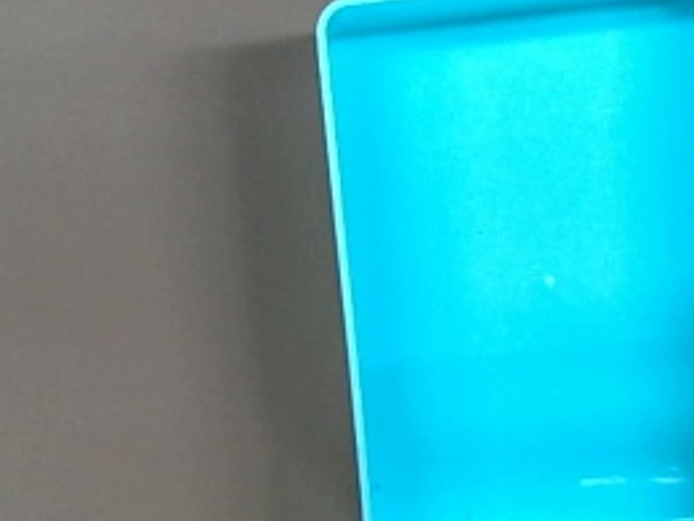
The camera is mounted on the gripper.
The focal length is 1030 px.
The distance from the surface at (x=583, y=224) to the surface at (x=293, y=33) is 18.8 cm.
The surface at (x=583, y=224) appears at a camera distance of 57.7 cm.
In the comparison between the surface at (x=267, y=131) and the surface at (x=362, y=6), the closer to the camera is the surface at (x=362, y=6).
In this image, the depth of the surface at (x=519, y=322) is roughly 58.3 cm.
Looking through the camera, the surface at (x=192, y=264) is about 55.7 cm away.
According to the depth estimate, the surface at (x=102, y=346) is 55.9 cm from the camera.
